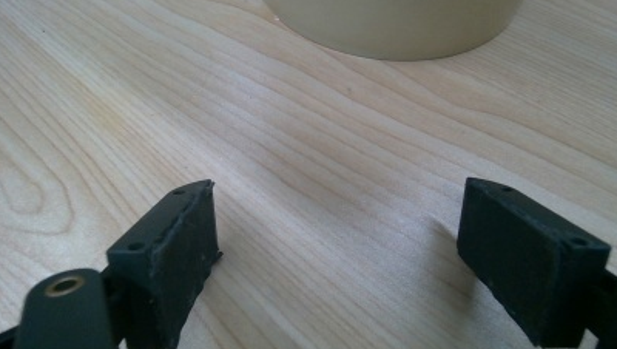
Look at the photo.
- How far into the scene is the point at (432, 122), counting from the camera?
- 12.8 centimetres
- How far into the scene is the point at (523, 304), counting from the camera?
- 6.8 centimetres
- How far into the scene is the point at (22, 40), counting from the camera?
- 15.0 centimetres
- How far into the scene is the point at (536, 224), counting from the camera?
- 6.5 centimetres
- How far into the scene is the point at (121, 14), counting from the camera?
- 16.0 centimetres
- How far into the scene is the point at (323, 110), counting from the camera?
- 13.1 centimetres
